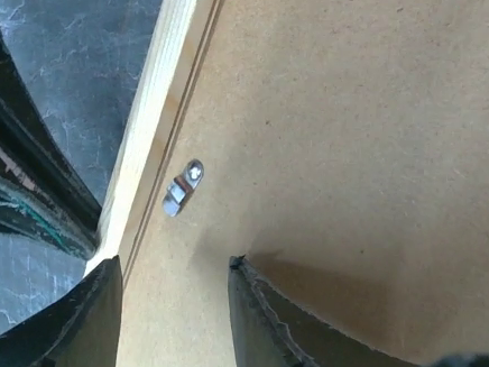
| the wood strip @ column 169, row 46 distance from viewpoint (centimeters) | 15 |
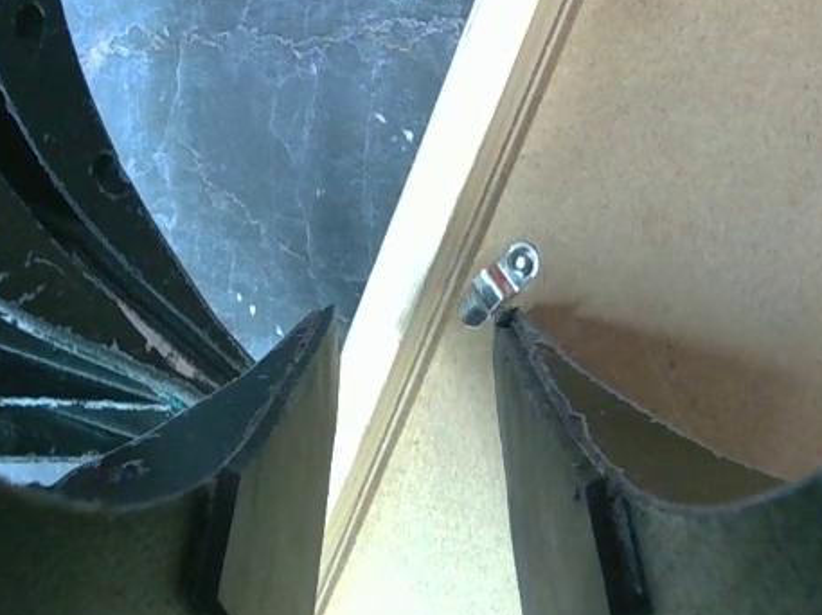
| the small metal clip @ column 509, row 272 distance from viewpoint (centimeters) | 15 |
